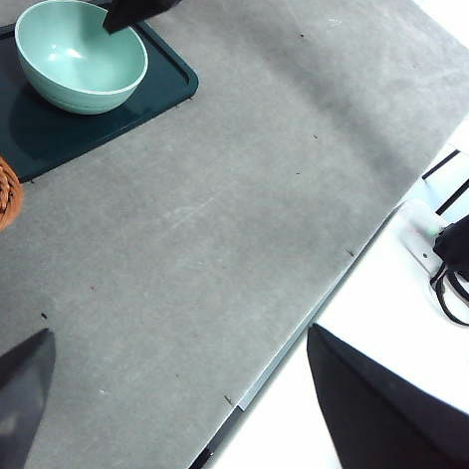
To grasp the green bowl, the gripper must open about 120 mm.
